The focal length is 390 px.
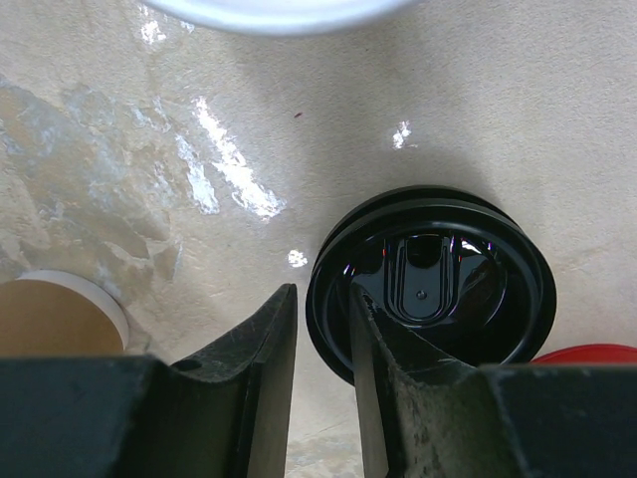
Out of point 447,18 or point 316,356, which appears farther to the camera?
point 316,356

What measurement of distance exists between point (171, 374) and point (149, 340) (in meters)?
0.183

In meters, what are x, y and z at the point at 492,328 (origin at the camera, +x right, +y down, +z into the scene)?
(0.065, 0.032, 0.152)

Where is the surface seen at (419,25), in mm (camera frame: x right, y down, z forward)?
(32, -75, 132)

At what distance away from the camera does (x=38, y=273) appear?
181 millimetres

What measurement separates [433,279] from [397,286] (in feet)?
0.045

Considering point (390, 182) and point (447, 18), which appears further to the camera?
point (390, 182)

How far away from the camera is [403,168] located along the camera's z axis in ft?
0.509

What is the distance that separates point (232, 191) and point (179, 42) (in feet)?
0.187

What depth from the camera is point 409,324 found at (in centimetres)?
15.5

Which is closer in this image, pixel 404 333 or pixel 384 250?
pixel 404 333

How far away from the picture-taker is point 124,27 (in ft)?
0.441

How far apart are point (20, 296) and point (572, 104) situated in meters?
0.231

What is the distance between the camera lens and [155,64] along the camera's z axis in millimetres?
140

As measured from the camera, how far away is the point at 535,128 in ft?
0.480

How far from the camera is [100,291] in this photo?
0.608 feet

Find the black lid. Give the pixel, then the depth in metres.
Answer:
(429, 289), 0.150 metres

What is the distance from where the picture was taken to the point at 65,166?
15.9 centimetres
